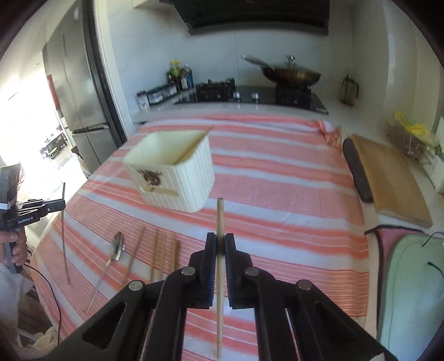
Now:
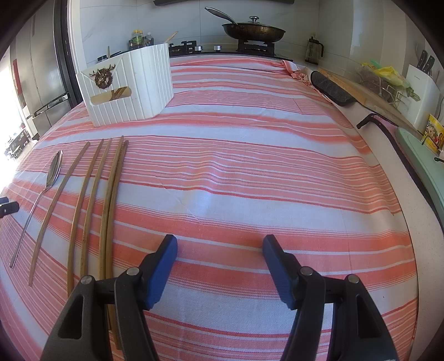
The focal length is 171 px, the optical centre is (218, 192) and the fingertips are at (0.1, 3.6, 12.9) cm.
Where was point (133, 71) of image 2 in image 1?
[179, 181]
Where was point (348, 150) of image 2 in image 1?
[344, 263]
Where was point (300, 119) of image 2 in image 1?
[317, 225]
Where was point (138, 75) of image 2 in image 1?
[183, 184]
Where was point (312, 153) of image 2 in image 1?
[312, 269]
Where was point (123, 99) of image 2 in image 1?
[172, 196]
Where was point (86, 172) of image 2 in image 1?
[150, 262]
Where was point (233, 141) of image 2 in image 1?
[257, 256]
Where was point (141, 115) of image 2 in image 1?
[187, 209]
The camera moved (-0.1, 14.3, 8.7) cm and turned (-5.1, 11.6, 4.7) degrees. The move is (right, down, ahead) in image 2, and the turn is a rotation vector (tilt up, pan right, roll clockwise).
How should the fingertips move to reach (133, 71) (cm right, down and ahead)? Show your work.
In image 1: (179, 181)
Lens distortion: too large to triangulate
Depth: about 18.1 cm
Right of the camera: about -12.7 cm
Down from the camera: about -17.8 cm
Offset = (right, down, depth) - fingertips = (-12.7, -17.8, 18.1) - (0.1, 3.6, 12.9) = (-12.8, -21.4, 5.2) cm
Is that point where the fingertips would close? no
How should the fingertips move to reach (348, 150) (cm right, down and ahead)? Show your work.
In image 1: (344, 263)
Lens distortion: too large to triangulate
Depth: about 18.3 cm
Right of the camera: about 18.0 cm
Down from the camera: about -5.7 cm
Offset = (right, down, depth) - fingertips = (18.0, -5.7, 18.3) - (0.1, 3.6, 12.9) = (17.9, -9.3, 5.4) cm
Is that point where the fingertips would close? no
